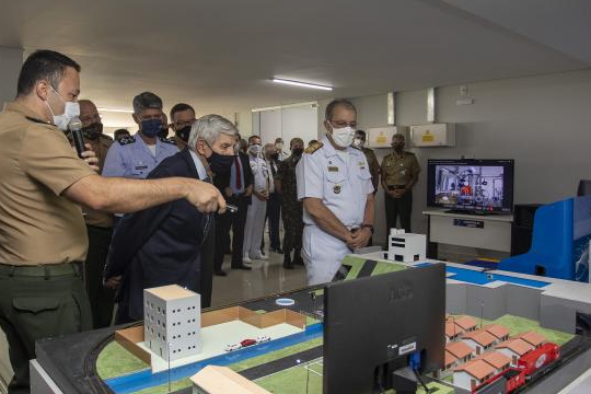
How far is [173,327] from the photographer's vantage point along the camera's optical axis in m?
1.27

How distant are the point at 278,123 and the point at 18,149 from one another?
31.8 ft

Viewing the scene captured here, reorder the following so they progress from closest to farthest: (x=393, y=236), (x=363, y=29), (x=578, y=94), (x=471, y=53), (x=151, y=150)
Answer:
1. (x=393, y=236)
2. (x=151, y=150)
3. (x=363, y=29)
4. (x=471, y=53)
5. (x=578, y=94)

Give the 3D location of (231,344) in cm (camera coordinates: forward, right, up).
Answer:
(140, -19, -43)

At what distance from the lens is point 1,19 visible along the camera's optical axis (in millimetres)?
3990

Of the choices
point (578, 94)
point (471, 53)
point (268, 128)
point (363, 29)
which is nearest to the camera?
point (363, 29)

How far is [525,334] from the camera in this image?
144 cm

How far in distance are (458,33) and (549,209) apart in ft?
8.92

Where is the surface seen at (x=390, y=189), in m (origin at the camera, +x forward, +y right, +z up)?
(7.28, 1.45, 0.11)

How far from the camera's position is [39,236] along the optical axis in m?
1.66

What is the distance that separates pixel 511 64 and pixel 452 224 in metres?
2.19

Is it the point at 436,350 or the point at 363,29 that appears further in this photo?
the point at 363,29

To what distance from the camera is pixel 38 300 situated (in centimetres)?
164

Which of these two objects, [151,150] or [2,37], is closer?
[151,150]

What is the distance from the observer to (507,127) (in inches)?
267

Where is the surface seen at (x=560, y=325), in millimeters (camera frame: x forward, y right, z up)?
(1618, 903, -437)

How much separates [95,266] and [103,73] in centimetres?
424

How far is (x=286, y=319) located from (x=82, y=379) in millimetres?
656

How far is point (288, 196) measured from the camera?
6.18 m

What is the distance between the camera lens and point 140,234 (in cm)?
199

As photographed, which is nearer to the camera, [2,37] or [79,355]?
[79,355]

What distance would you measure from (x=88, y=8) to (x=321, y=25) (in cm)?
188

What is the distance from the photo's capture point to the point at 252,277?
5.59 meters
